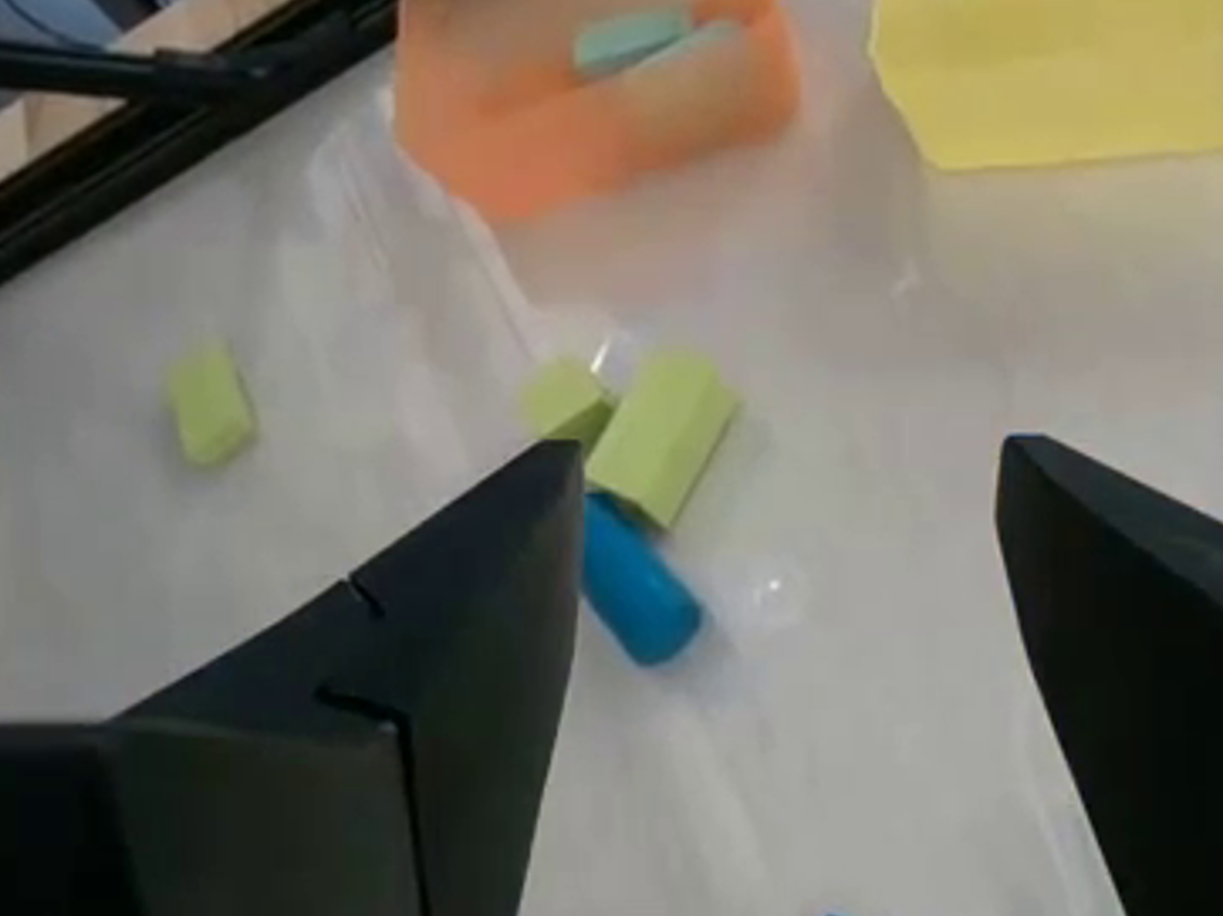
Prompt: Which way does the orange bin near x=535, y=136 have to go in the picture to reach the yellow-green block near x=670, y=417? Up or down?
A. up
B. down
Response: B.

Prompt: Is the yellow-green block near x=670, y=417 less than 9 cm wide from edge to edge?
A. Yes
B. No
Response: A.

